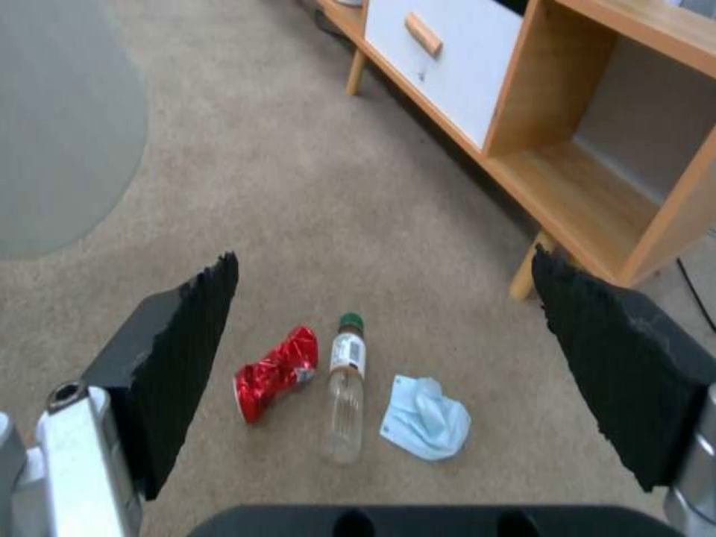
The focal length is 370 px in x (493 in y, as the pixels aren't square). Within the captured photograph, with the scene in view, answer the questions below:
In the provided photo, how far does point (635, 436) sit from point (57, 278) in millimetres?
725

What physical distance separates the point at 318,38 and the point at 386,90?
0.39 metres

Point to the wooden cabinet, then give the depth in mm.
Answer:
(596, 171), 769 mm

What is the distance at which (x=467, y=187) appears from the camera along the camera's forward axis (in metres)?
0.97

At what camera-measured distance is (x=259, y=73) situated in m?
1.14

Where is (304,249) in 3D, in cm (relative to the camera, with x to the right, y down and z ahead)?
(-10.3, -3.0, 71.5)

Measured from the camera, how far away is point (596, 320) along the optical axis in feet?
0.30

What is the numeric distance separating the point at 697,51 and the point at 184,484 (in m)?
0.73

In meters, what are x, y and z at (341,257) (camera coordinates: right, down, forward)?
(-0.030, -0.018, 0.721)

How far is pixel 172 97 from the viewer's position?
0.96 meters

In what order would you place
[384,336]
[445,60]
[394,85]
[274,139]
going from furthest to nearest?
[394,85]
[274,139]
[445,60]
[384,336]

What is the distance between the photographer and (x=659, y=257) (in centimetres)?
54.1

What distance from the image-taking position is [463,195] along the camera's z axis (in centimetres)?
93.8

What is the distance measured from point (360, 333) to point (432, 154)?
0.61m

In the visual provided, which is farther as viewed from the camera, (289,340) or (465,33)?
(465,33)

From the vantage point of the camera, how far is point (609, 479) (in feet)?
1.78

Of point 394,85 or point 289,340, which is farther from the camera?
point 394,85

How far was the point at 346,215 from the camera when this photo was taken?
2.626 feet
